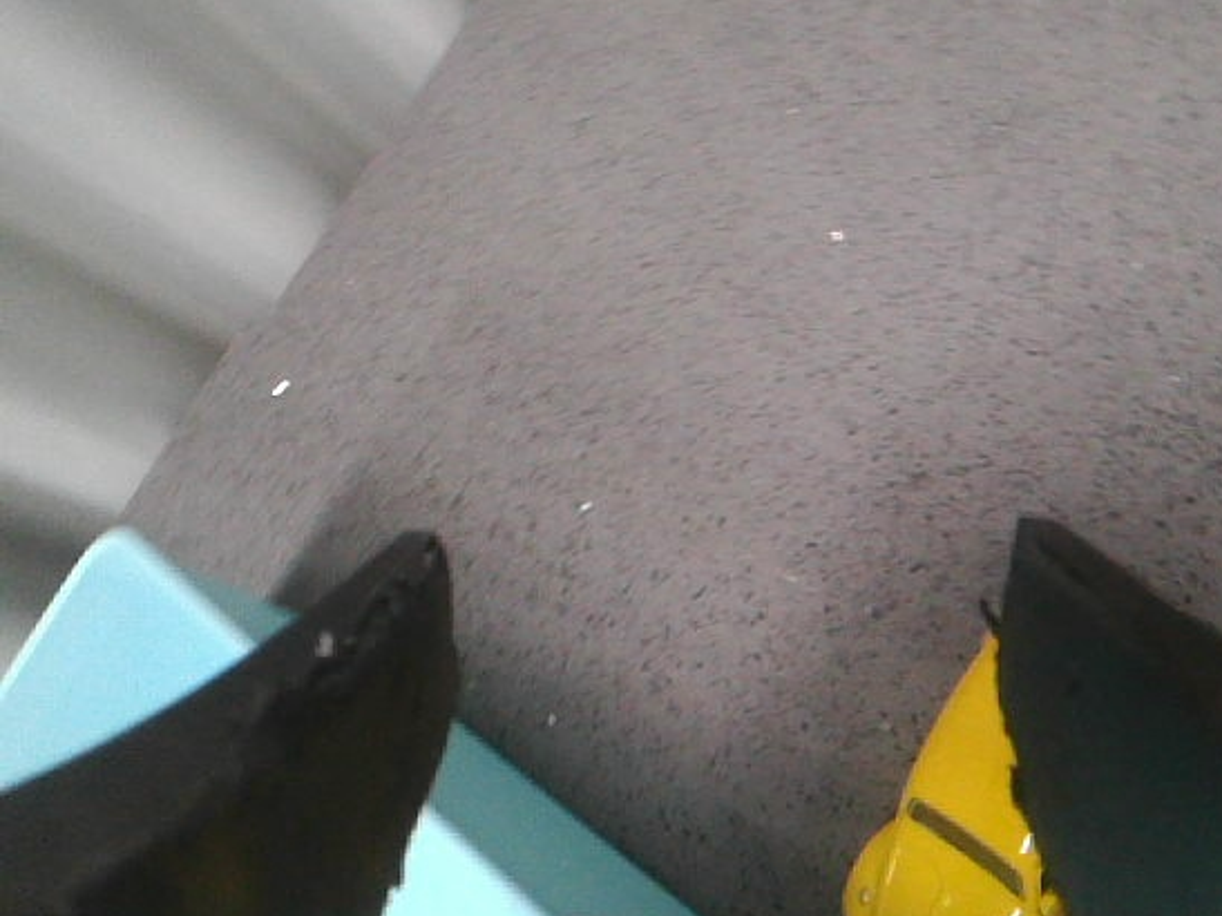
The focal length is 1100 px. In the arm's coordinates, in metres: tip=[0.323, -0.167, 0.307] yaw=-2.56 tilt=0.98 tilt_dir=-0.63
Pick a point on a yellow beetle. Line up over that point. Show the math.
Yellow beetle: pixel (955, 859)
Spot straight below the gripper: (1048, 854)
Gap right in the picture ≈ -0.014 m
Gap up in the picture ≈ -0.004 m
Picture right, in the arm's axes = (cos(yaw), sin(yaw)) = (cos(-2.56), sin(-2.56)) = (-0.836, -0.549)
Picture up, in the arm's axes = (-sin(yaw), cos(yaw)) = (0.549, -0.836)
Move = gap right × picture right + gap up × picture up = -0.014 × (-0.836, -0.549) + (-0.004) × (0.549, -0.836) = (0.010, 0.011) m
New position = tip + move = (0.323, -0.167) + (0.010, 0.011) = (0.333, -0.156) m
Distance to move = √(0.010² + 0.011²) = 0.015 m
Lined up before the move (within 0.02 m)? 0.015 < 0.02, so yes
